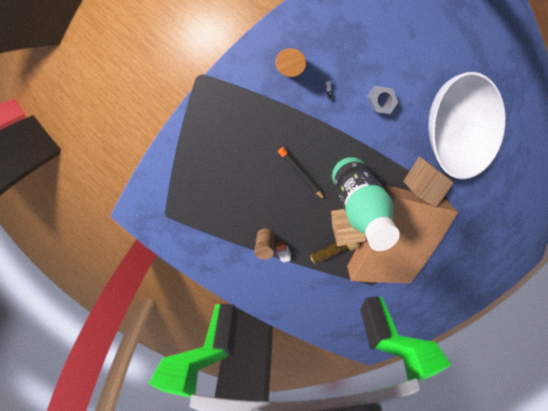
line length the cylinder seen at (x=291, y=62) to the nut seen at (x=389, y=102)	13.3 cm
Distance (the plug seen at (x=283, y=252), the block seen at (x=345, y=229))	11.5 cm
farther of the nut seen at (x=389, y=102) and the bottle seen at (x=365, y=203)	the nut
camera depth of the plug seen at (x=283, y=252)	36.4 cm
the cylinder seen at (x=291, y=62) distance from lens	19.8 cm
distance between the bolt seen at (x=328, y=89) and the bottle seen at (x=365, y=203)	14.0 cm
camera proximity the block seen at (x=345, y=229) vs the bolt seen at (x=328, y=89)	the bolt
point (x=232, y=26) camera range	83.2 cm
